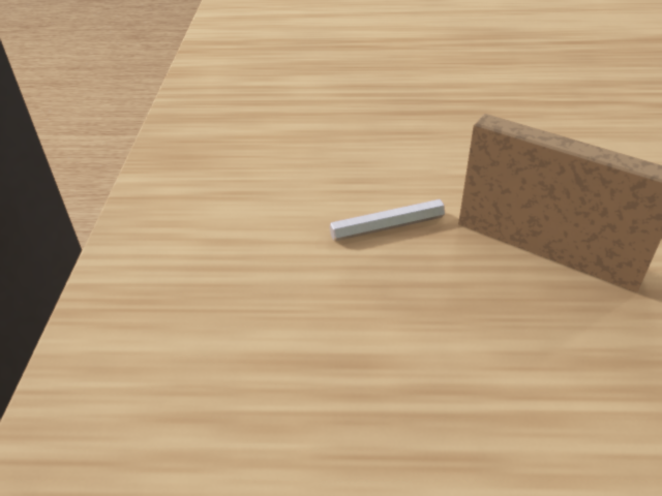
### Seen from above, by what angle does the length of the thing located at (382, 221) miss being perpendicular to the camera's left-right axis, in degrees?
74°

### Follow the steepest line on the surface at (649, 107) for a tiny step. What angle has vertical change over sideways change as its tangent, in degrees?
0°

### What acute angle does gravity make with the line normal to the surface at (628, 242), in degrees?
90°

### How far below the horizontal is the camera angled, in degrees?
42°

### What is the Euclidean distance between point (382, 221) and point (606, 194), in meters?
0.091 meters

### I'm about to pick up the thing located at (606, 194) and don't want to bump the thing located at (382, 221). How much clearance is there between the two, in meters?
0.007 meters

